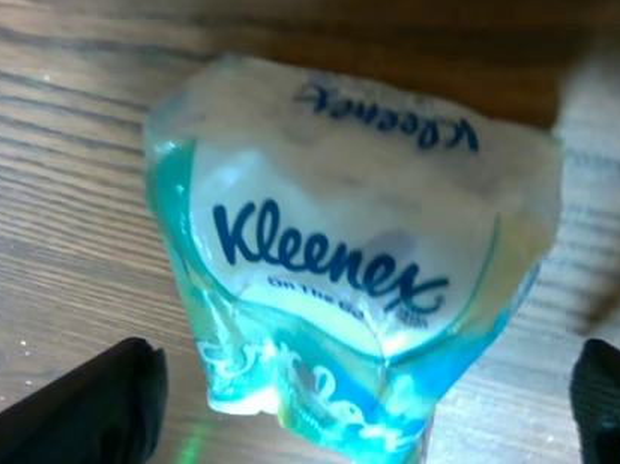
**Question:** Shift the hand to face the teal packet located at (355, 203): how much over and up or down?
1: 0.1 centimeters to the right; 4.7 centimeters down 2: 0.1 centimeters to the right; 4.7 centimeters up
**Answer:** 2: 0.1 centimeters to the right; 4.7 centimeters up

